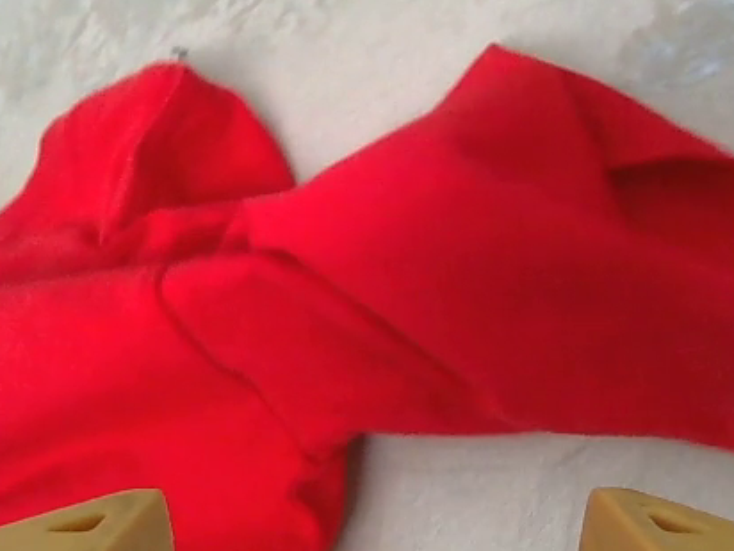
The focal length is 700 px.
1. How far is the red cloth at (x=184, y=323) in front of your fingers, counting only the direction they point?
9.9 centimetres
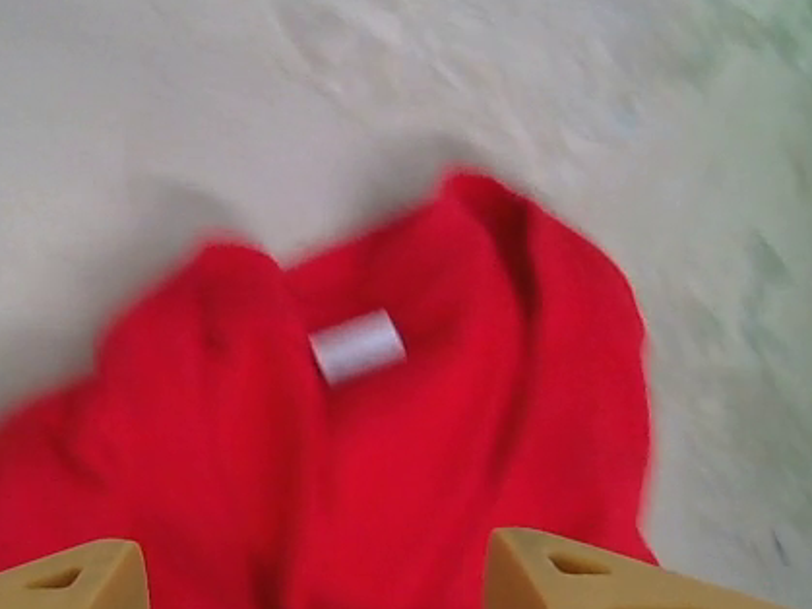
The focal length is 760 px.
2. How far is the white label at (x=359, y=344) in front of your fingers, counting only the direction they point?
13.0 centimetres
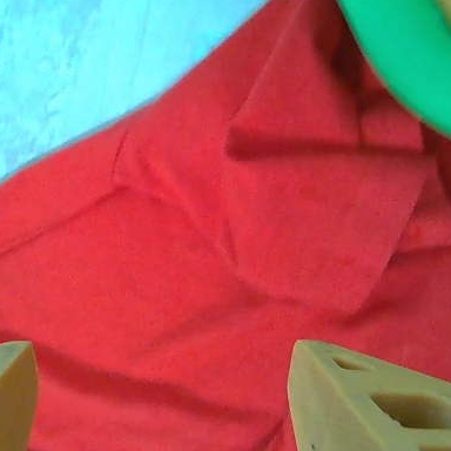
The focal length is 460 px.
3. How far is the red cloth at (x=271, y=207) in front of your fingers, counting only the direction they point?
10.8 centimetres
